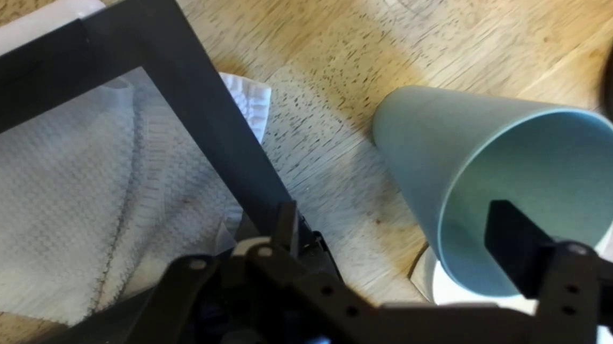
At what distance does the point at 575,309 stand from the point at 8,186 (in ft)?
0.888

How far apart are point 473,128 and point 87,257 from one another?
9.38 inches

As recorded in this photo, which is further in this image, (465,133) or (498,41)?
(498,41)

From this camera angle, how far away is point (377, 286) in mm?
331

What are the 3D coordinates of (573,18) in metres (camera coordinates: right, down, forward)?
(0.185, -0.107, 0.265)

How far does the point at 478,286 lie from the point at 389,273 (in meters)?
0.183

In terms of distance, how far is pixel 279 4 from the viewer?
9.08 inches

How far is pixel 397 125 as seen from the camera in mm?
215

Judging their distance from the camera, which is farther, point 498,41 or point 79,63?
point 498,41

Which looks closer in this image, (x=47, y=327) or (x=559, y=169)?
(x=559, y=169)

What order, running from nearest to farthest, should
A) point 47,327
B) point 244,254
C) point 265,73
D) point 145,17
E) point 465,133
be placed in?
point 244,254, point 465,133, point 145,17, point 265,73, point 47,327

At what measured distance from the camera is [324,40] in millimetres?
243

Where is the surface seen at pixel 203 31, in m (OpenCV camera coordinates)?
(-0.060, -0.082, 0.230)

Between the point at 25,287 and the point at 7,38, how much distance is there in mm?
154

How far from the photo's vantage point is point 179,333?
3.39 inches

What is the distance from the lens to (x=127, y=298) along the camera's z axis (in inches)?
10.64

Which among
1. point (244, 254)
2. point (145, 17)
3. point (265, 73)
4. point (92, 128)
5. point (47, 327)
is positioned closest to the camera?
point (244, 254)

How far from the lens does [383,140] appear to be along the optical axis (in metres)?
0.237

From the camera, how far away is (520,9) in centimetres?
25.6

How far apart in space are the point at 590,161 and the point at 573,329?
0.111 metres

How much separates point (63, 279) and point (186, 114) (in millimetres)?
148

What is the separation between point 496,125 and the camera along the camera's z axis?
0.445ft

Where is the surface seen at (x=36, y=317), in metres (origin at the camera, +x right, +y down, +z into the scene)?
(-0.177, 0.096, 0.265)
